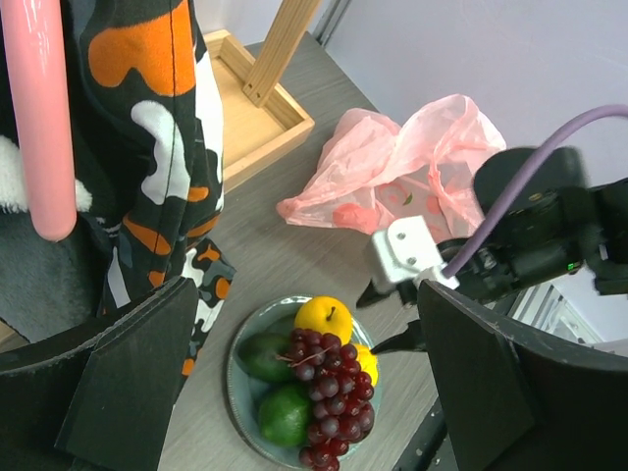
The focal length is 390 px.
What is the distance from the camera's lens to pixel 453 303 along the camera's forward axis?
0.113 m

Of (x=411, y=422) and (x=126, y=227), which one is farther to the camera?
(x=411, y=422)

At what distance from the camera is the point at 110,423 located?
85 mm

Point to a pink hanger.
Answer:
(39, 118)

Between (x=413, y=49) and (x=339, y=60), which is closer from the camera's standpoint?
(x=413, y=49)

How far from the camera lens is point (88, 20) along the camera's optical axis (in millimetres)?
100

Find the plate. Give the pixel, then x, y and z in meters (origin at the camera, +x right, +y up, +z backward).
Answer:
(235, 392), at (-0.095, -0.187, -0.461)

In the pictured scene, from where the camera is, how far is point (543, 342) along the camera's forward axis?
8.3 centimetres

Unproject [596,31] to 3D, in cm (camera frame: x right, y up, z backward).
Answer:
(44.0, 32.2, -59.8)

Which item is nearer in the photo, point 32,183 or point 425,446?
point 32,183

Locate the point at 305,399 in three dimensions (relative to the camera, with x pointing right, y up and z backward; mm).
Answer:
(-11, -185, -438)

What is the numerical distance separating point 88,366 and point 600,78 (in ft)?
2.620

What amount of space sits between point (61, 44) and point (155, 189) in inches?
1.80

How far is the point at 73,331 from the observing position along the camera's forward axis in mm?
89

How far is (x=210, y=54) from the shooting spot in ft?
2.223

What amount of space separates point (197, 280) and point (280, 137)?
10.48 inches

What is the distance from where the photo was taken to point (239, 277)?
1.796 feet

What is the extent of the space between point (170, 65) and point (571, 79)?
0.753m

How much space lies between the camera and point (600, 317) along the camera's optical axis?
81.8 centimetres
